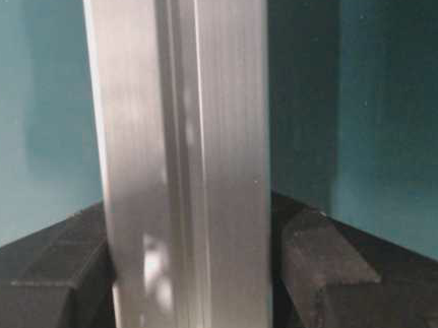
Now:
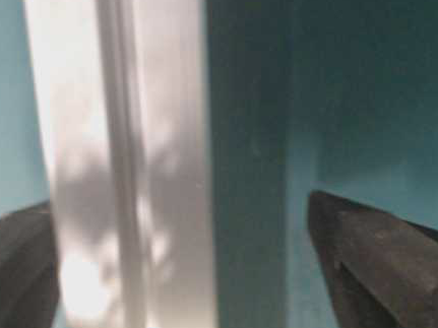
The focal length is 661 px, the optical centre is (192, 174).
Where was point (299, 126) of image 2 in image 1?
[354, 109]
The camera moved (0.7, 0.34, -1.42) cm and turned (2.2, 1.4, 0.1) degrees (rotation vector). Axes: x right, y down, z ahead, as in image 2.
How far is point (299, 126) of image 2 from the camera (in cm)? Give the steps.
Same point in image 1: (354, 109)
Lens distortion: small
With the camera's turn undone = (354, 109) rotated by (-2.2, -1.4, -0.1) degrees = (336, 135)
Disparity in x = 336 − 299 = 37 px
Pixels from centre = 336 − 192 = 144 px
Depth = (focal length × move right − pixels from centre × move ahead) ÷ disparity = (661 × 0.7 − 144 × (-1.42)) ÷ 37 = (462.7 − (-204.48)) ÷ 37 = 667.18 ÷ 37 = 18.0 cm
